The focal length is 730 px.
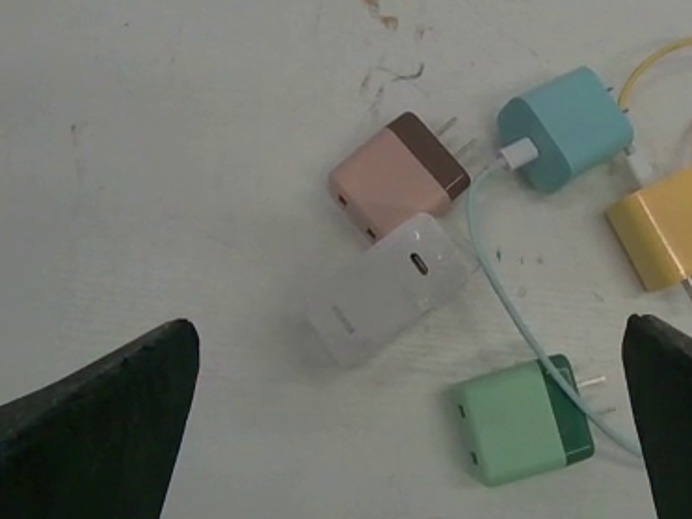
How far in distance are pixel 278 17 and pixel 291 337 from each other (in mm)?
142

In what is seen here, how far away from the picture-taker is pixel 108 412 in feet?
0.38

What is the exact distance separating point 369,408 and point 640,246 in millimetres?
130

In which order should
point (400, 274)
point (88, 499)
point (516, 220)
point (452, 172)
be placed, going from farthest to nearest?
point (516, 220)
point (452, 172)
point (400, 274)
point (88, 499)

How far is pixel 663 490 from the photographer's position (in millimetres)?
121

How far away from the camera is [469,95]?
321 mm

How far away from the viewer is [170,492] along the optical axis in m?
0.28

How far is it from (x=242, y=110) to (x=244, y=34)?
0.04 metres

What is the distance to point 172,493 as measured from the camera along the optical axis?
0.28 metres

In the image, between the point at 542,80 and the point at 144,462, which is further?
the point at 542,80

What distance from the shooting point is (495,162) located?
0.952ft

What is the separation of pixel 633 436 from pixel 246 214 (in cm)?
18.5

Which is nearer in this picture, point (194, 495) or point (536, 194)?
point (194, 495)

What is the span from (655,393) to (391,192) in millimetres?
171

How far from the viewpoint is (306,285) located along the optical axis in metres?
0.30

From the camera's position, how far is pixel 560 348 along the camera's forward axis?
29.9 cm

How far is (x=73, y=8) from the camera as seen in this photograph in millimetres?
322

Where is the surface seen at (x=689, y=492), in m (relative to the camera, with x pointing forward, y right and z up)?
(0.108, 0.053, -0.036)

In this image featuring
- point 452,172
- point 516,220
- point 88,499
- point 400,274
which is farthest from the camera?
point 516,220

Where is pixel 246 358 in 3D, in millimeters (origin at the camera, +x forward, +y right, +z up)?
(294, -38, -38)

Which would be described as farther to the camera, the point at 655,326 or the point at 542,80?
the point at 542,80

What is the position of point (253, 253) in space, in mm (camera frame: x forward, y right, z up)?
(303, -36, 3)

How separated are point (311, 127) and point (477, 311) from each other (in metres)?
0.11
